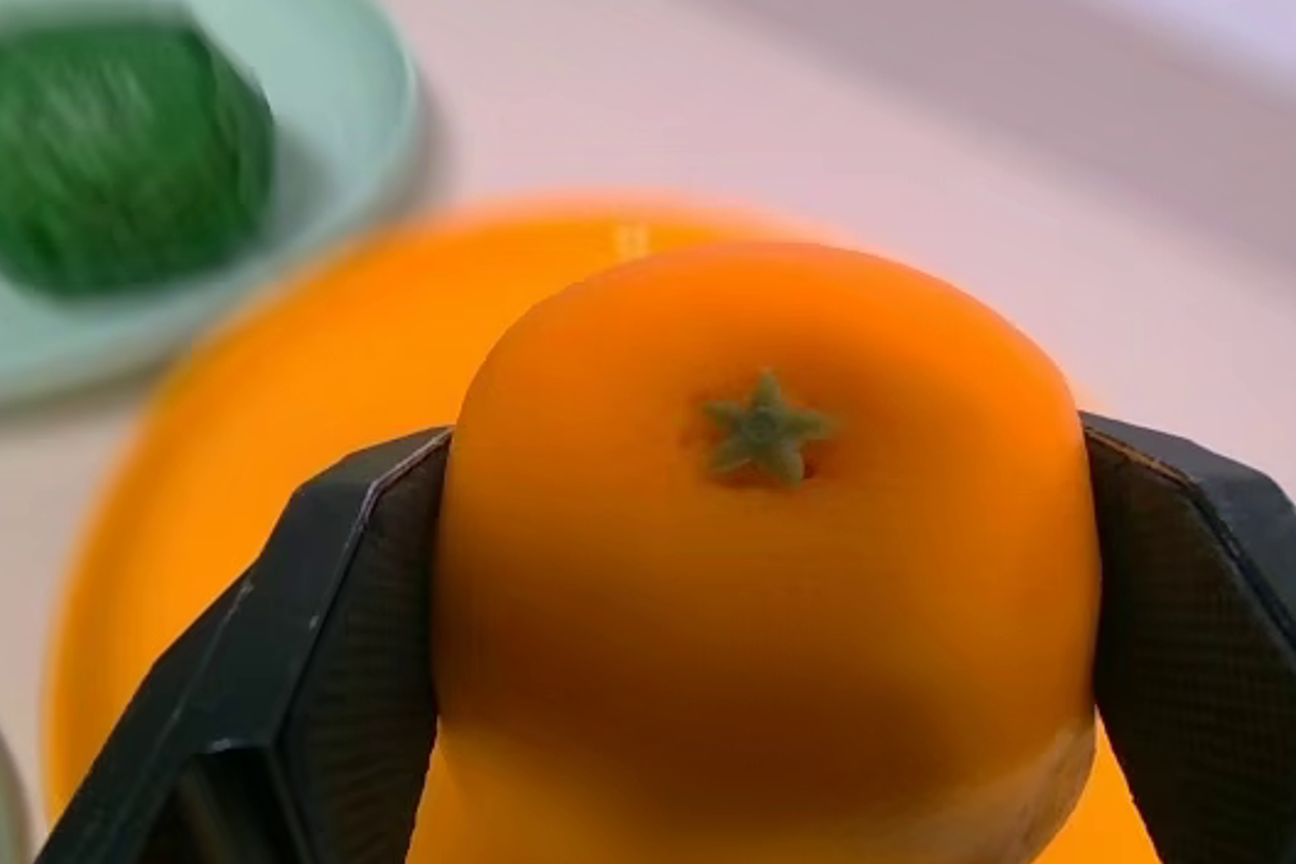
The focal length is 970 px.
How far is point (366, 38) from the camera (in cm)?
27.8
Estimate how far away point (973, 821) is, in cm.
7.6
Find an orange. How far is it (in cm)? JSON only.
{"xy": [769, 573], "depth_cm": 7.4}
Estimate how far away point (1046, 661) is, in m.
0.077
